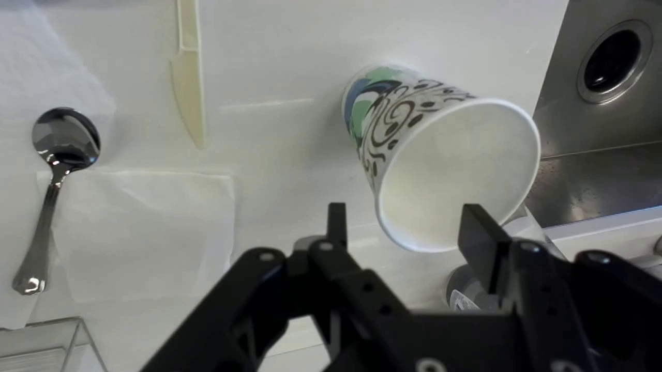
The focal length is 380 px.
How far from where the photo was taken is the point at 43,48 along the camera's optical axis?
0.688ft

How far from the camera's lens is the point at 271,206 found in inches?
12.07

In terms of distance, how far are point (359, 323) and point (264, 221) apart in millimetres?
237

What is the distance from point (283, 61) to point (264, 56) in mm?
13

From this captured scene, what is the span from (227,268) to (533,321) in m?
0.287

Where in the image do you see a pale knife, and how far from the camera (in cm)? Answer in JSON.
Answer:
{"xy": [189, 93], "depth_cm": 24.2}

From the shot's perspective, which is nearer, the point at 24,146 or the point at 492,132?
the point at 492,132

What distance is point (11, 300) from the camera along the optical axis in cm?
29.2

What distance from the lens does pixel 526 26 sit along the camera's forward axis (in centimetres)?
27.4

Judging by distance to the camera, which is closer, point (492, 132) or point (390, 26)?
point (492, 132)

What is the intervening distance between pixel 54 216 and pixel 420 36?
28.2cm

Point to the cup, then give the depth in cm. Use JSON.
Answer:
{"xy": [395, 116], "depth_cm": 18.4}

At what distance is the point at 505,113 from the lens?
0.581ft

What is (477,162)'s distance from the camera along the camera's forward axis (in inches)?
8.06

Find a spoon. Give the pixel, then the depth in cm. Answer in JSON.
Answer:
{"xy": [49, 217], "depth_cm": 26.2}

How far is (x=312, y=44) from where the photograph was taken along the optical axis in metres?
0.245

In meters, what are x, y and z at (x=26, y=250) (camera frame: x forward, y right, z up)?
(0.272, -0.220, -0.045)

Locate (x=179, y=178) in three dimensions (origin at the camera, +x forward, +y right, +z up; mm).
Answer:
(272, -110, 6)

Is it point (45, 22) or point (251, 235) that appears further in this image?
point (251, 235)

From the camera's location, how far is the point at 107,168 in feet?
0.839
